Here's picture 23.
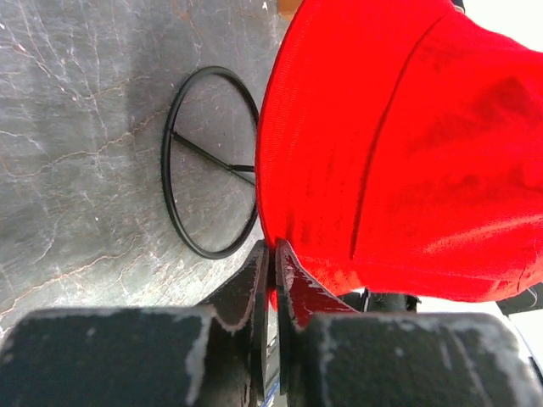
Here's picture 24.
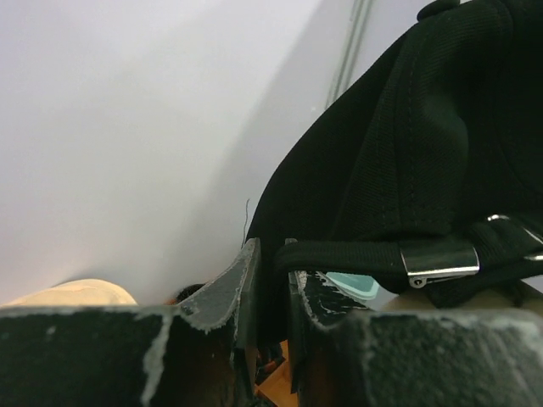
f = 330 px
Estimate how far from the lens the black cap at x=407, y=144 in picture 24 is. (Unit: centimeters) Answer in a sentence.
The range from the camera to the black cap at x=407, y=144 in picture 24 is 12.1 cm.

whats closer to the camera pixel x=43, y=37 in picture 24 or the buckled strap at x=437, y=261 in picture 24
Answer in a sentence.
Of the buckled strap at x=437, y=261 in picture 24 and pixel x=43, y=37 in picture 24, the one nearer the lens is the buckled strap at x=437, y=261 in picture 24.

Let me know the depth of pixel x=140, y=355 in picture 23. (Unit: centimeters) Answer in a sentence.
Pixel x=140, y=355 in picture 23 appears at a camera distance of 3.1 cm.

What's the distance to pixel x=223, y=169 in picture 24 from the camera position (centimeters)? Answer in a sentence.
Pixel x=223, y=169 in picture 24 lies at roughly 64.6 cm from the camera.

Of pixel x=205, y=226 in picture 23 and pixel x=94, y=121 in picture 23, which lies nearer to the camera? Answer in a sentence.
Of pixel x=94, y=121 in picture 23 and pixel x=205, y=226 in picture 23, the one nearer the lens is pixel x=94, y=121 in picture 23.

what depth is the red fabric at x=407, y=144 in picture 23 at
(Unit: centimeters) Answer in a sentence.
Looking through the camera, the red fabric at x=407, y=144 in picture 23 is about 16.7 cm away.

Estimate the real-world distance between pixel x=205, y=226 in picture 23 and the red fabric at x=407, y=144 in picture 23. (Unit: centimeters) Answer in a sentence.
The distance separating pixel x=205, y=226 in picture 23 and the red fabric at x=407, y=144 in picture 23 is roughly 14.7 cm.

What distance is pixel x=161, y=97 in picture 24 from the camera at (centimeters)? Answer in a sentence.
Pixel x=161, y=97 in picture 24 lies at roughly 48.8 cm from the camera.

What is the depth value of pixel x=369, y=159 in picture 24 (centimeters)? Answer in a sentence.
Along the camera's viewing axis, pixel x=369, y=159 in picture 24 is 12.6 cm out.

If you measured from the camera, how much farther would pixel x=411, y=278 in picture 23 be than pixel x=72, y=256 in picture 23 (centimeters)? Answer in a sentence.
Pixel x=411, y=278 in picture 23 sits deeper in the scene than pixel x=72, y=256 in picture 23, by 2.2 cm.

